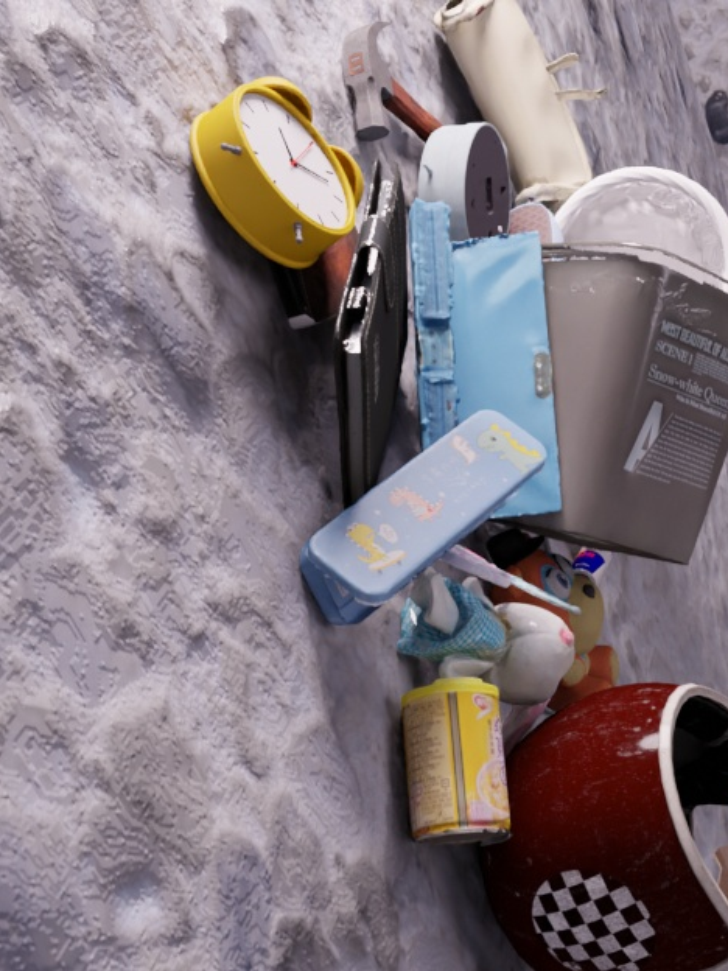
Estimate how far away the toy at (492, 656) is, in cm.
103.6
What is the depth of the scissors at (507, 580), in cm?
104.6
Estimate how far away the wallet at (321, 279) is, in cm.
99.5
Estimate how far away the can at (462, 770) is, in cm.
95.8
